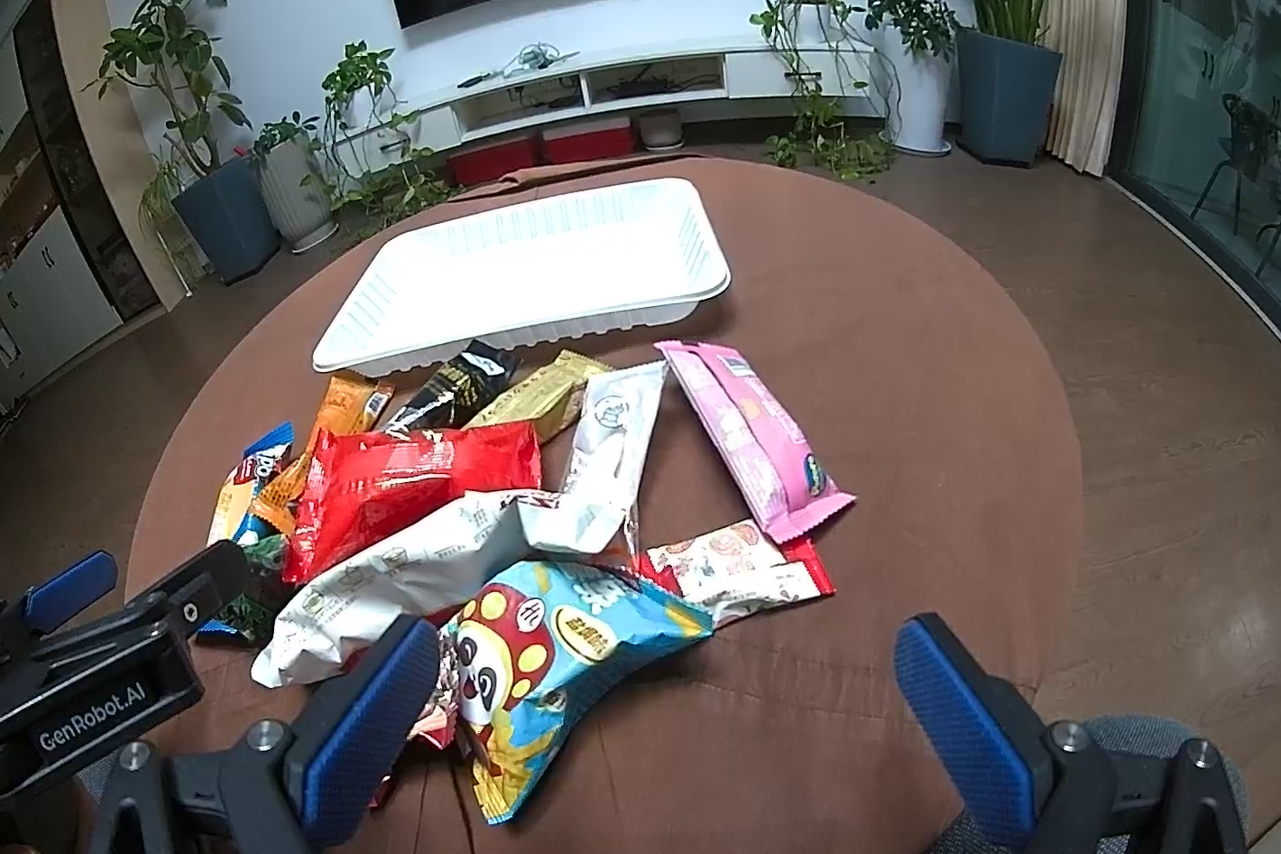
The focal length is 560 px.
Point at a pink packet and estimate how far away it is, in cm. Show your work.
Pixel: (751, 436)
Endpoints: (720, 453), (782, 404)
Size in the image = sqrt((782 - 720)**2 + (453 - 404)**2) = 79 px
Actual size ~ 3.6 cm
Depth = focal length * actual size / size in the image = 560 * 3.6 / 79 = 25.5 cm
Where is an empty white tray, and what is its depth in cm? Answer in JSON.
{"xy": [529, 269], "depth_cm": 42.4}
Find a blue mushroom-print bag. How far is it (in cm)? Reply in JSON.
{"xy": [557, 666], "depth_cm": 16.5}
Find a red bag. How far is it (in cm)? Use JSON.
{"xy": [412, 490], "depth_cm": 21.3}
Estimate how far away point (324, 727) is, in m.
0.065
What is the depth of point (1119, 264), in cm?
119.5
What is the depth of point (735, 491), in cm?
25.4
